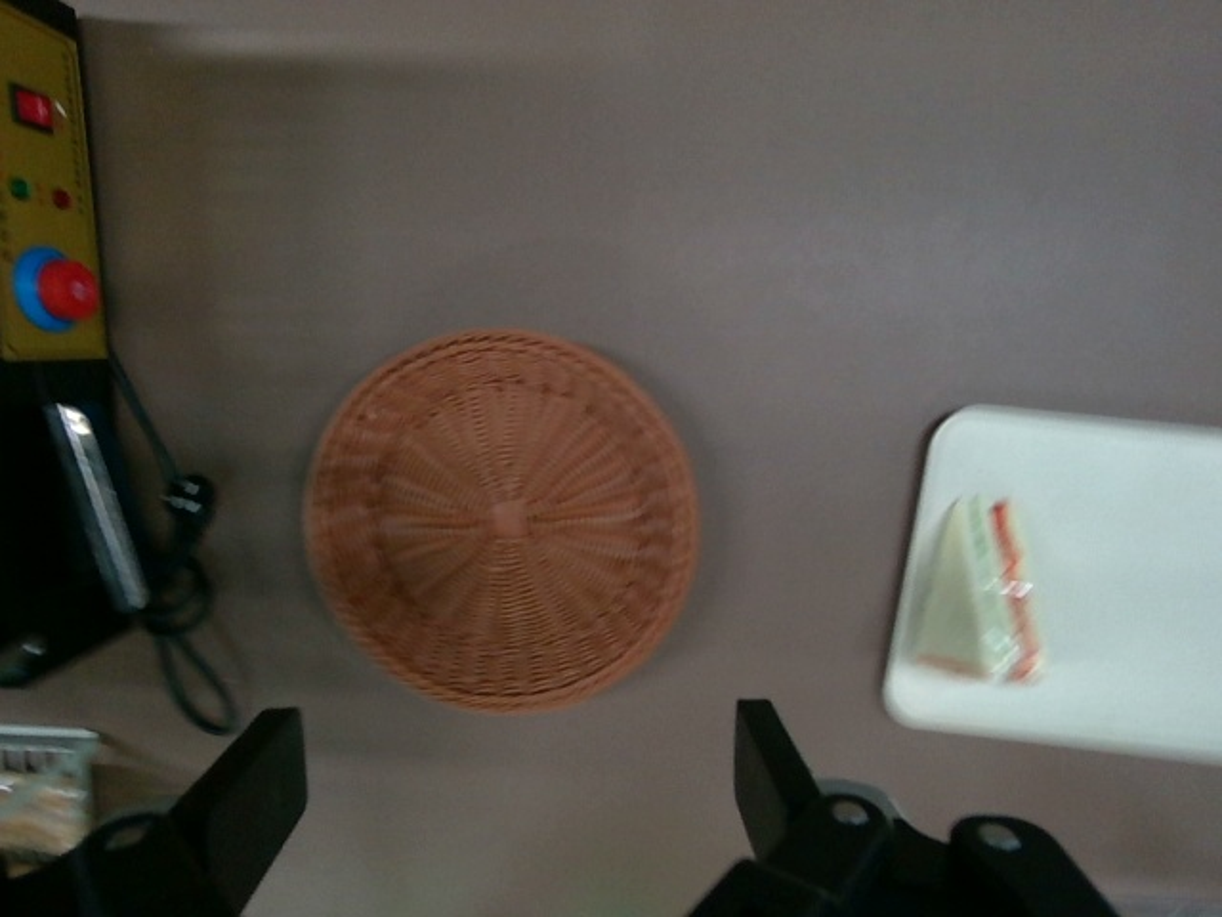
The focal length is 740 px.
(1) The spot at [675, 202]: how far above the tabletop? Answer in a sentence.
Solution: Measured up from the tabletop, the spot at [675, 202] is at 0.0 cm.
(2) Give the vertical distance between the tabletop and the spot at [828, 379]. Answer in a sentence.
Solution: Measured up from the tabletop, the spot at [828, 379] is at 0.0 cm.
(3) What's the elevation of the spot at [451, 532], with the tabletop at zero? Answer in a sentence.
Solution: Relative to the tabletop, the height of the spot at [451, 532] is 1.5 cm.
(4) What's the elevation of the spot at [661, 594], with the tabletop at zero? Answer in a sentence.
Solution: Relative to the tabletop, the height of the spot at [661, 594] is 4.7 cm.
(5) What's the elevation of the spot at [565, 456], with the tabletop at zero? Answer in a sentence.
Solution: Relative to the tabletop, the height of the spot at [565, 456] is 1.5 cm.
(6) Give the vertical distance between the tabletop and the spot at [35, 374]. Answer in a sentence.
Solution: Relative to the tabletop, the height of the spot at [35, 374] is 9.5 cm.
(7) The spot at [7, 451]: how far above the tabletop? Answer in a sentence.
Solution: The spot at [7, 451] is 12.6 cm above the tabletop.
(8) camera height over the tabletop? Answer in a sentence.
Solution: The lens's height over the tabletop is 58.9 cm.
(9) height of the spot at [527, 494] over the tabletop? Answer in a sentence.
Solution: Relative to the tabletop, the height of the spot at [527, 494] is 1.5 cm.
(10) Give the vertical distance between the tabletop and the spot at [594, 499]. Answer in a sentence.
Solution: Measured up from the tabletop, the spot at [594, 499] is at 1.5 cm.
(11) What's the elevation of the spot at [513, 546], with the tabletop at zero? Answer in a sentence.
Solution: Relative to the tabletop, the height of the spot at [513, 546] is 1.6 cm.
